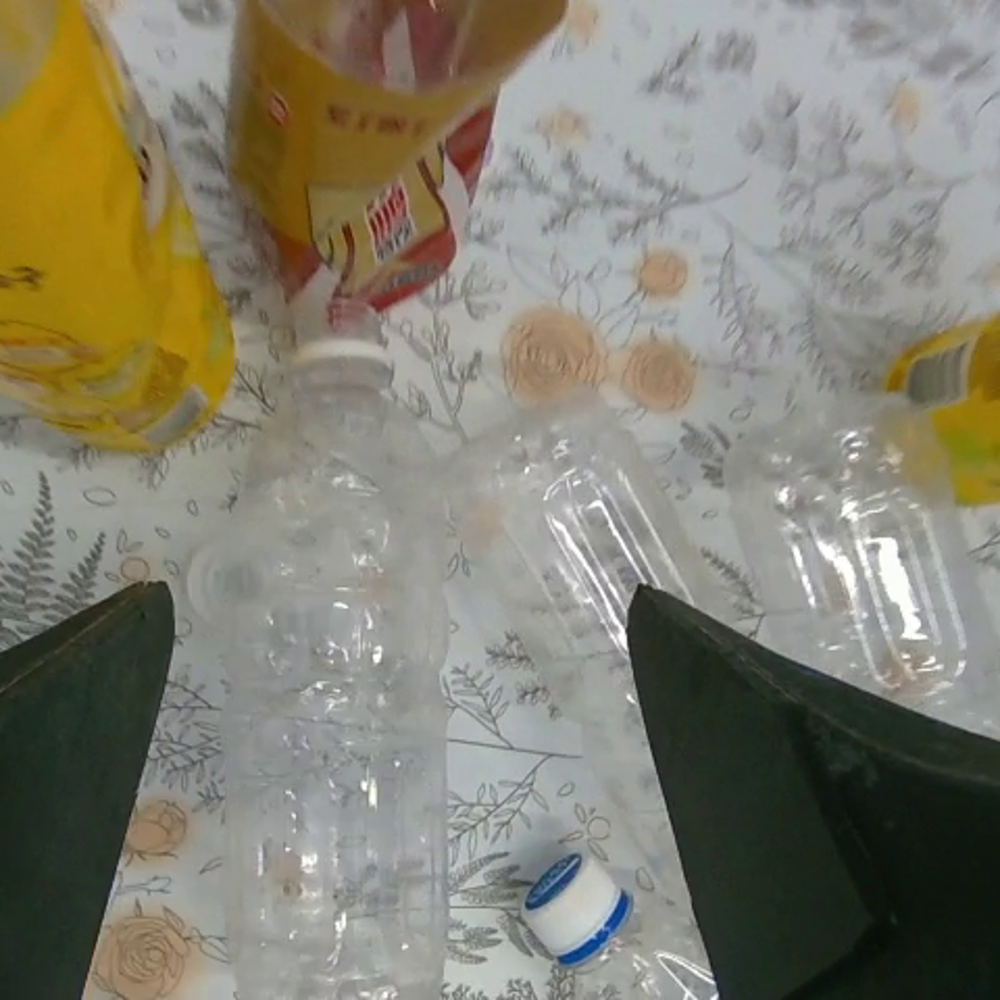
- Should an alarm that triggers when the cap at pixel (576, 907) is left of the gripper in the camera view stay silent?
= yes
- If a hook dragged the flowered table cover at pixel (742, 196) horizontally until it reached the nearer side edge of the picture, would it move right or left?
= right
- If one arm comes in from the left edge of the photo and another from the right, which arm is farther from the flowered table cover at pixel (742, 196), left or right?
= left
